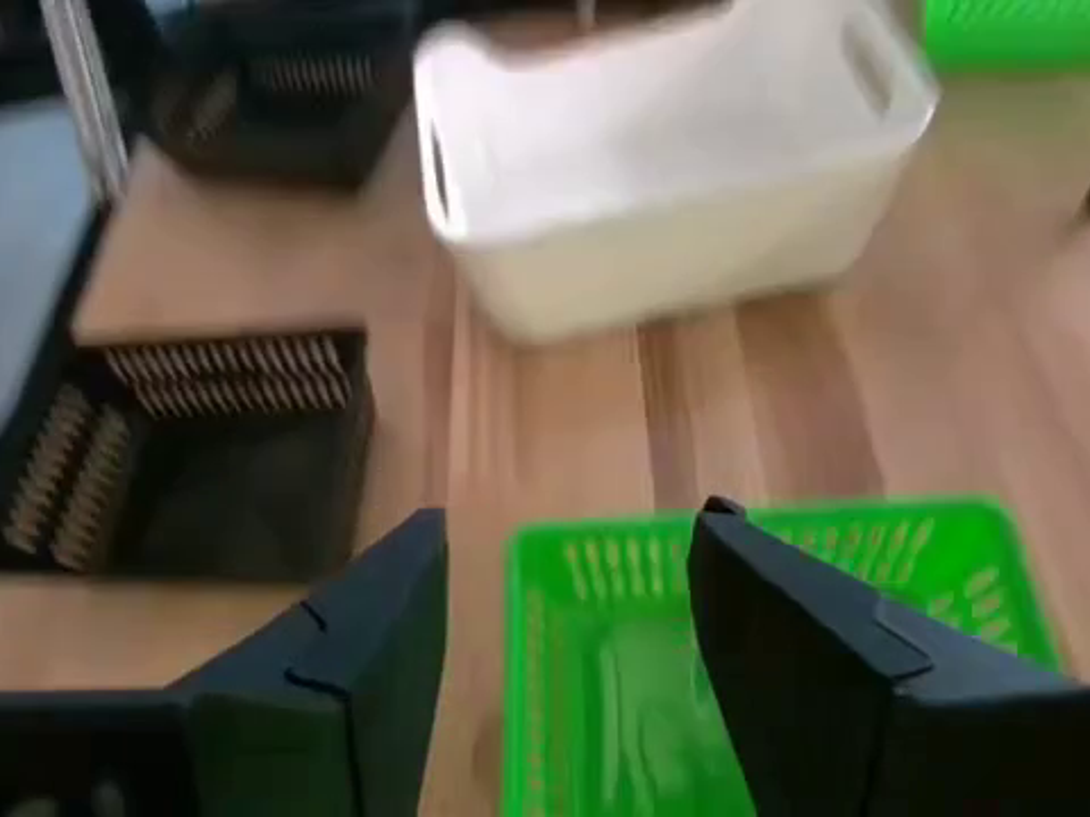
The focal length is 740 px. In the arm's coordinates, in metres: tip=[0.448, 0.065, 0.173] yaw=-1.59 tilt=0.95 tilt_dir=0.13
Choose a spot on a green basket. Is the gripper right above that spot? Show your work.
Green basket: at (618, 747)
Where the gripper would land: (642, 735)
Gap right in the image ~ -0.009 m
Gap up in the image ~ -0.003 m
Image right, in the arm's axes = (cos(yaw), sin(yaw)) = (cos(-1.59), sin(-1.59)) = (-0.019, -1.000)
Image up, in the arm's axes = (-sin(yaw), cos(yaw)) = (1.000, -0.019)
Move = gap right * image right + gap up * image up = -0.009 * (-0.019, -1.000) + (-0.003) * (1.000, -0.019) = (-0.003, 0.009) m
Goal = tip + move = (0.448, 0.065) + (-0.003, 0.009) = (0.445, 0.074) m
Length of the move = sqrt((-0.003)**2 + 0.009**2) = 0.009 m
Lined up (within 0.02 m)? 0.009 < 0.02, so yes
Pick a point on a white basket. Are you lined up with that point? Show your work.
White basket: at (664, 162)
Where the gripper would land: (642, 735)
Gap right in the image ~ 0.041 m
Gap up in the image ~ 0.285 m
Image right, in the arm's axes = (cos(yaw), sin(yaw)) = (cos(-1.59), sin(-1.59)) = (-0.019, -1.000)
Image up, in the arm's axes = (-sin(yaw), cos(yaw)) = (1.000, -0.019)
Move = gap right * image right + gap up * image up = 0.041 * (-0.019, -1.000) + 0.285 * (1.000, -0.019) = (0.284, -0.046) m
Goal = tip + move = (0.448, 0.065) + (0.284, -0.046) = (0.732, 0.019) m
Length of the move = sqrt(0.284**2 + (-0.046)**2) = 0.288 m
Lined up (within 0.02 m)? 0.288 >= 0.02, so no
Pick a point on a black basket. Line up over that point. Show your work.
Black basket: at (180, 475)
Where the gripper would land: (642, 735)
Gap right in the image ~ -0.206 m
Gap up in the image ~ 0.121 m
Image right, in the arm's axes = (cos(yaw), sin(yaw)) = (cos(-1.59), sin(-1.59)) = (-0.019, -1.000)
Image up, in the arm's axes = (-sin(yaw), cos(yaw)) = (1.000, -0.019)
Move = gap right * image right + gap up * image up = -0.206 * (-0.019, -1.000) + 0.121 * (1.000, -0.019) = (0.125, 0.204) m
Goal = tip + move = (0.448, 0.065) + (0.125, 0.204) = (0.573, 0.269) m
Length of the move = sqrt(0.125**2 + 0.204**2) = 0.239 m
Already lined up (within 0.02 m)? 0.239 >= 0.02, so no
